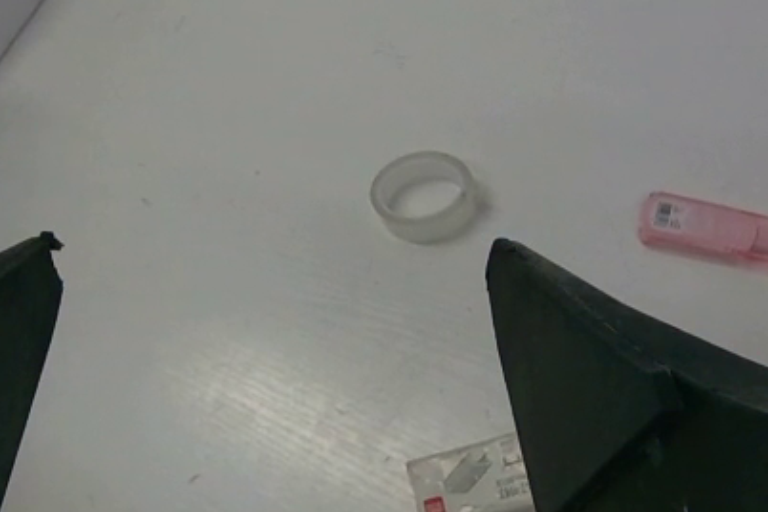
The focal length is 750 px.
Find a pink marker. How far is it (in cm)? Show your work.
Location: (679, 224)
Edge pixels: (741, 263), (751, 212)
Apparent span = √((751 − 741)² + (263 − 212)²) = 52 px
Actual span ≈ 2.3 cm
Depth = focal length × actual span / apparent span = 750 × 2.3 / 52 = 33.2 cm
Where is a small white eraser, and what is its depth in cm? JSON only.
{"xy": [470, 484], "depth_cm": 31.8}
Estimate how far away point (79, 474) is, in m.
0.397
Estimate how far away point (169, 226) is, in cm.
46.6
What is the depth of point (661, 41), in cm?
41.7
